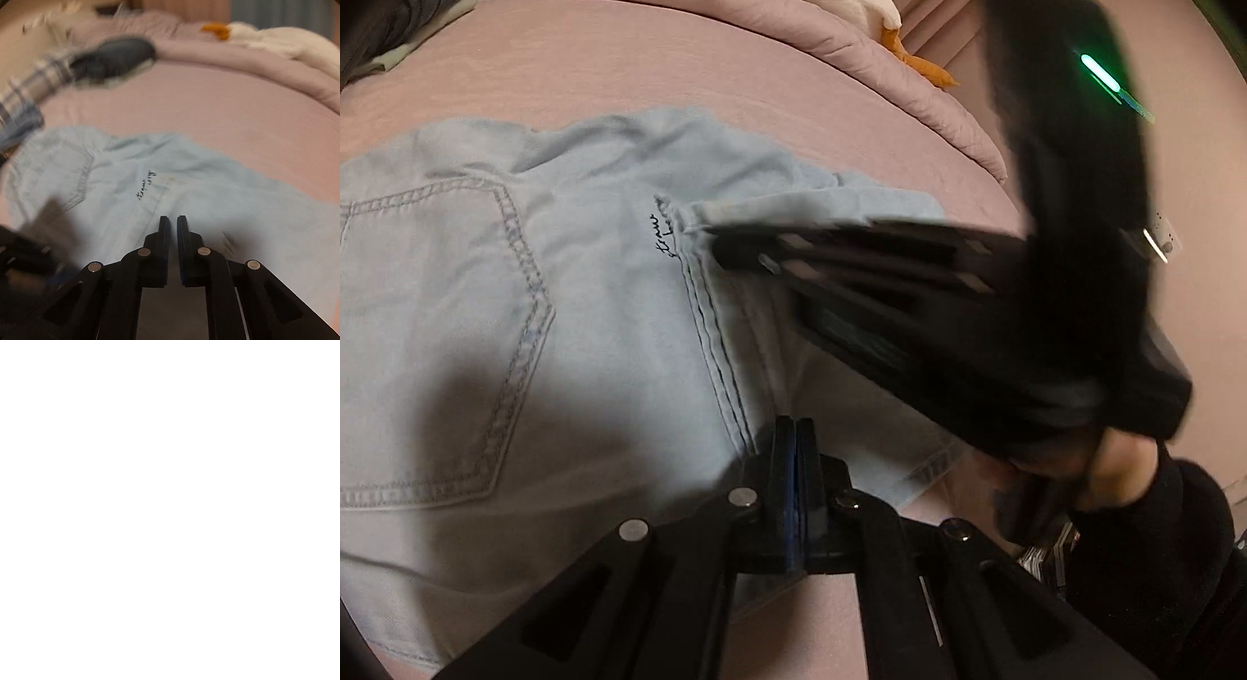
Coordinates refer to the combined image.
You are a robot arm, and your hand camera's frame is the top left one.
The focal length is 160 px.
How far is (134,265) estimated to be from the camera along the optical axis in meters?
0.06

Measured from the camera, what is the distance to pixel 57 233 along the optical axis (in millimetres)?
124

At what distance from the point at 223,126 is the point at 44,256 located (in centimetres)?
27.8

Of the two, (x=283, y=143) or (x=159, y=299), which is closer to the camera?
(x=159, y=299)

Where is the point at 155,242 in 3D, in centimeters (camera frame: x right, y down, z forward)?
(-0.9, 4.3, 8.7)

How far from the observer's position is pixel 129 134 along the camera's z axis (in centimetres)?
24.2

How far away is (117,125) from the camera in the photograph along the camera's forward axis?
0.868 ft

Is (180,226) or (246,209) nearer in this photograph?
(180,226)

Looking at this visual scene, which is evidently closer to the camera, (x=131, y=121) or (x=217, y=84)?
(x=131, y=121)

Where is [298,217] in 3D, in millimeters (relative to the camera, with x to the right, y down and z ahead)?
(129, 45, 117)

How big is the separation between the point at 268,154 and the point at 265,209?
93 mm

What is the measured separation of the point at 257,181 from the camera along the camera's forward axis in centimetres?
15.0

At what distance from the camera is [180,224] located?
0.351 ft

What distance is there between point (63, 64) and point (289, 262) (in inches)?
30.08

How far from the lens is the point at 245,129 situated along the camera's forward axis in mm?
220

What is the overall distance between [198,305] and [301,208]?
0.14 metres

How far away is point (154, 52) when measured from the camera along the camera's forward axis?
1.369 feet
